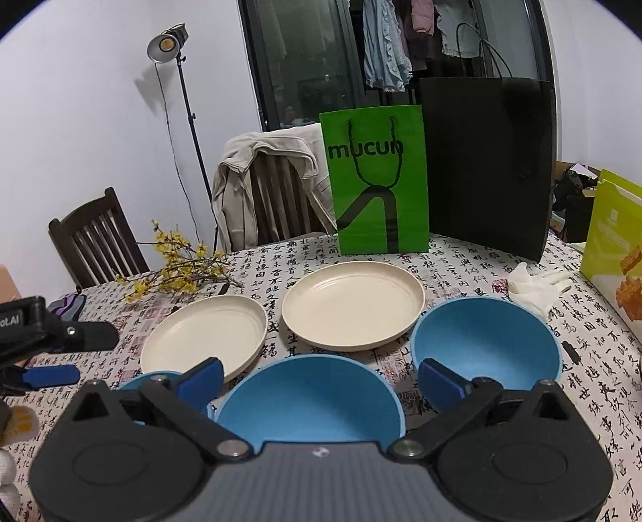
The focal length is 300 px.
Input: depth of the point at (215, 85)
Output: It's about 55.7 in away.
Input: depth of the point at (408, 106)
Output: It's about 16.2 in away.
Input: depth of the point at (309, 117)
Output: It's about 71.1 in away.
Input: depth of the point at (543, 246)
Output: It's about 17.8 in away.
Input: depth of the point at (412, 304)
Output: It's about 16.3 in away.
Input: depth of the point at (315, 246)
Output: It's about 25.5 in away.
